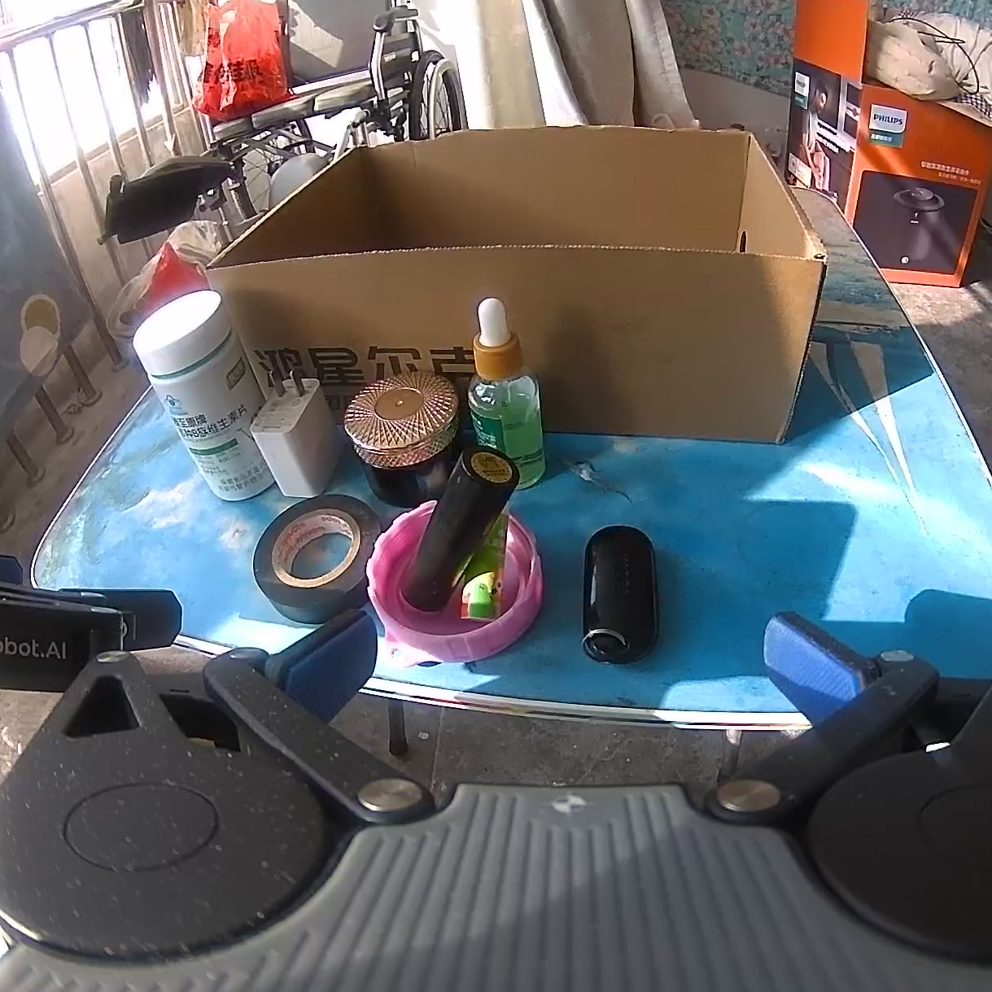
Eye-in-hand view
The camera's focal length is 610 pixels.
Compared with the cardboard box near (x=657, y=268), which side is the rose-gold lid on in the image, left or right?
left
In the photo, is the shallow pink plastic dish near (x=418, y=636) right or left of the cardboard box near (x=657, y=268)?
left
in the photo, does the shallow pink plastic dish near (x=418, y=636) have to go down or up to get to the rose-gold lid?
up
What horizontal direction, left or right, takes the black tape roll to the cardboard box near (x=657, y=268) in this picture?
right
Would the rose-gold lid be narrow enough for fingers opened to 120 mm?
yes
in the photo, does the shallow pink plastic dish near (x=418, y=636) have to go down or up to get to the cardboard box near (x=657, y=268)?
up
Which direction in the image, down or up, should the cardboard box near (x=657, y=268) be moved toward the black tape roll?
down
